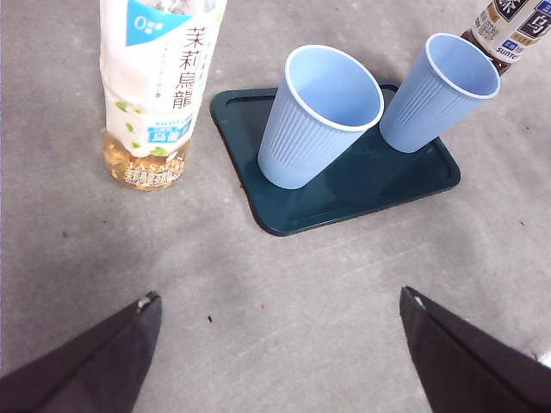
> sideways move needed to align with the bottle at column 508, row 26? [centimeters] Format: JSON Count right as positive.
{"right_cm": 23.1}
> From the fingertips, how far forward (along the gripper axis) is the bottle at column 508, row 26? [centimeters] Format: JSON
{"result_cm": 33.7}
